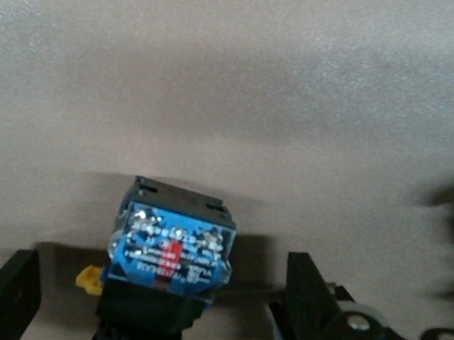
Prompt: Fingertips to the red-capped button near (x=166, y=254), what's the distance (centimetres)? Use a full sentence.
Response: The separation between the fingertips and the red-capped button near (x=166, y=254) measures 4.8 centimetres.

